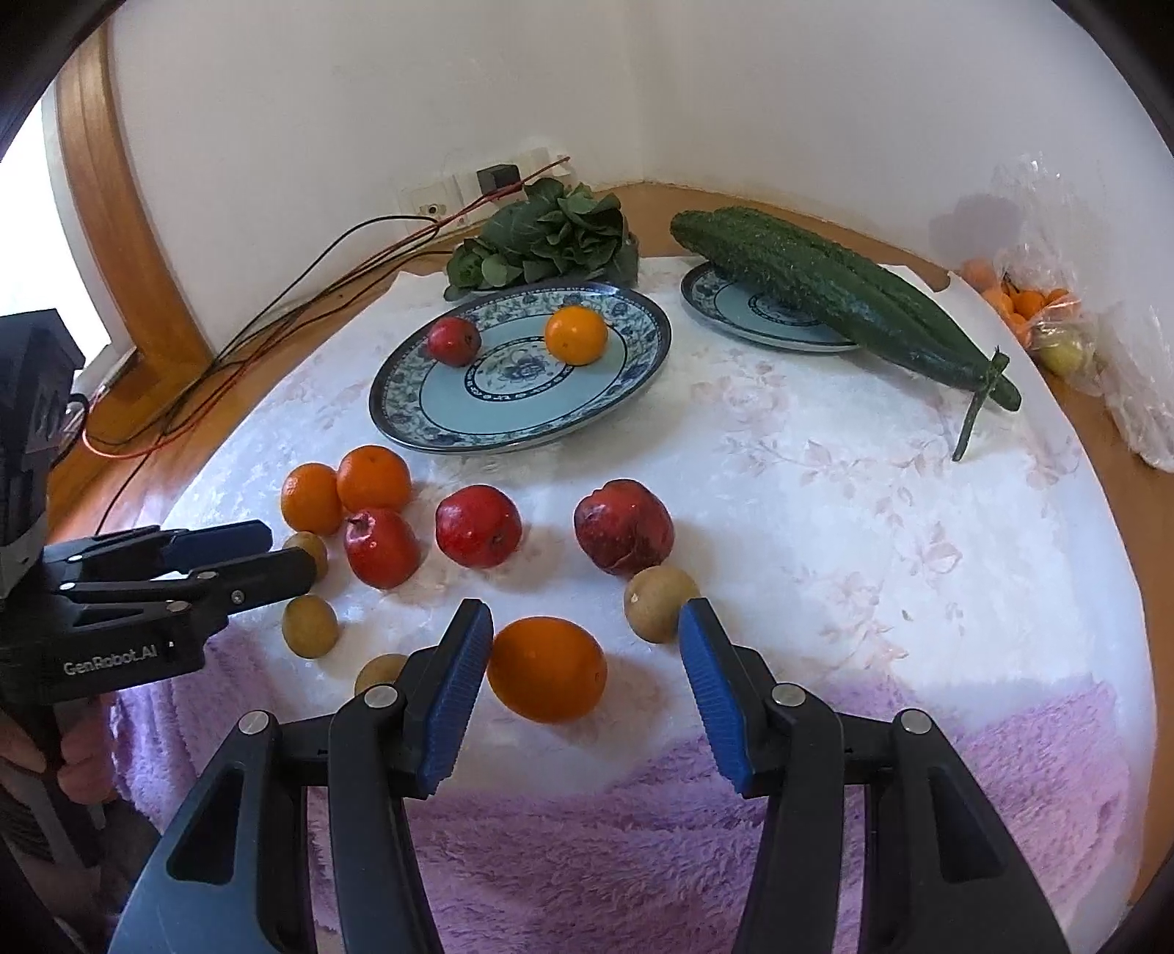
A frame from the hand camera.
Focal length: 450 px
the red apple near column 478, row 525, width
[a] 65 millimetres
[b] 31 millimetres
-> b
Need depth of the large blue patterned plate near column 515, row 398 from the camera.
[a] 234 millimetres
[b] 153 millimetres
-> a
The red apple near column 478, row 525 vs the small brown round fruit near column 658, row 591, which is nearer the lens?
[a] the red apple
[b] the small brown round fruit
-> b
